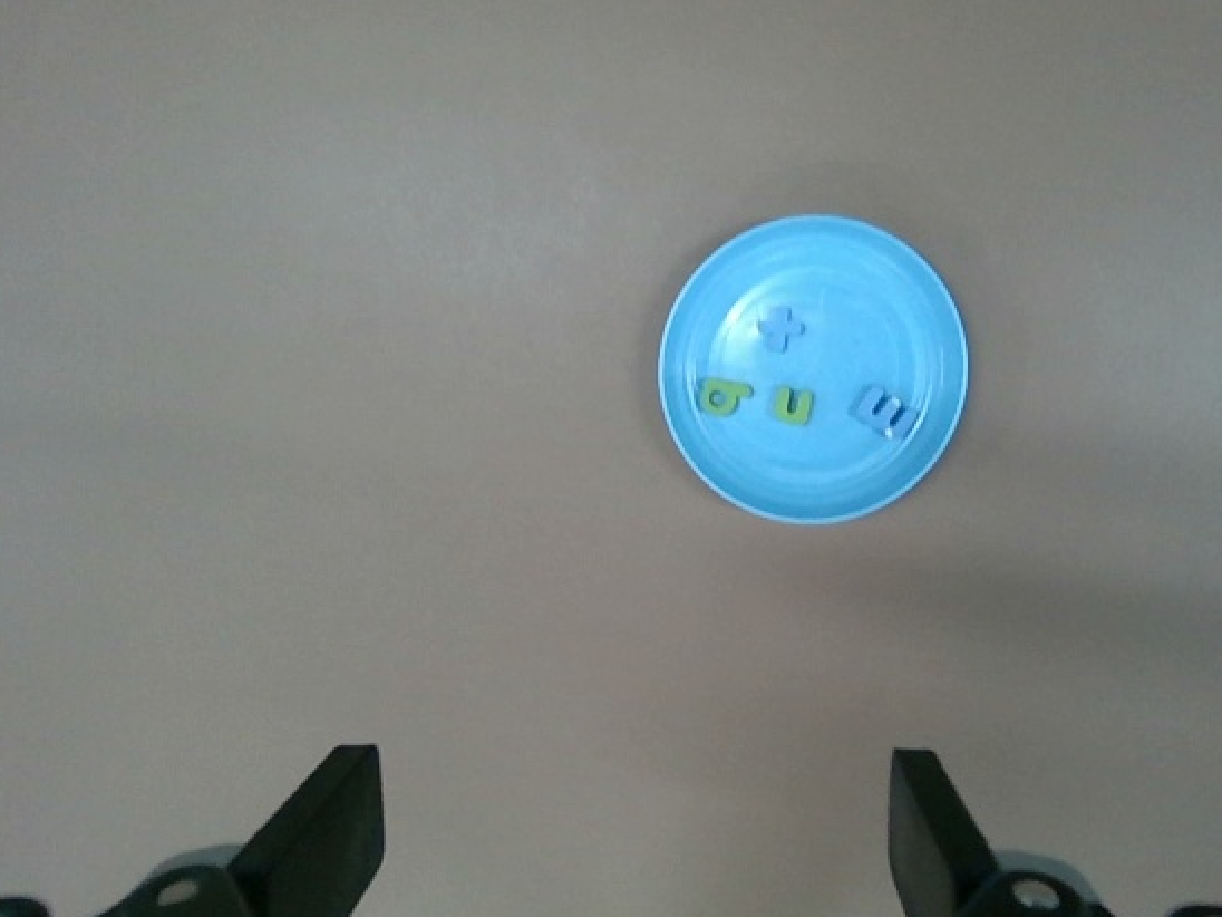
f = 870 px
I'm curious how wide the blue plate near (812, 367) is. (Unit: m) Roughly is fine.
approx. 0.20 m
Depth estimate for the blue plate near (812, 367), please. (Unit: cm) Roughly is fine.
approx. 58 cm
